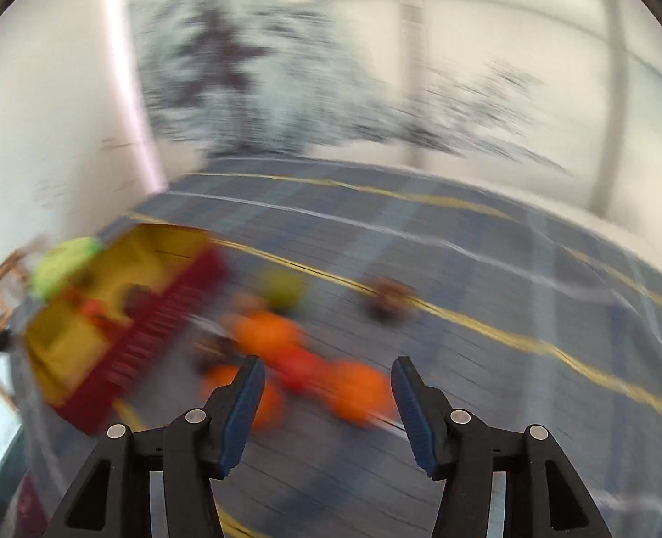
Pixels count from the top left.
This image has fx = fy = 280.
Taking depth into account, point (137, 420) and point (477, 181) are 739mm apart.
Point (137, 420) and point (340, 79) differ in depth, and the closer of them is point (137, 420).
Of the two, point (309, 205) and point (155, 182), the one nearest the camera is point (309, 205).
